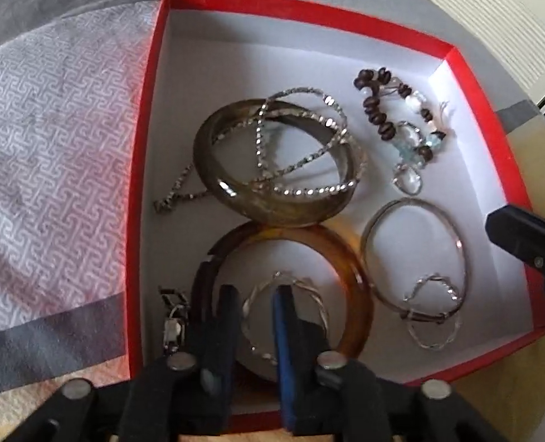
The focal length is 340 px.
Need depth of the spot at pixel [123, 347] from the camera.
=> 4.5 in
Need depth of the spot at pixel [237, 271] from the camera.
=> 5.4 in
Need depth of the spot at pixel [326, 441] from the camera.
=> 4.7 in
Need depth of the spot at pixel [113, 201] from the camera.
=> 5.4 in
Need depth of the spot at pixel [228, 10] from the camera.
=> 6.7 in
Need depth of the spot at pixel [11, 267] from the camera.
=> 4.3 in
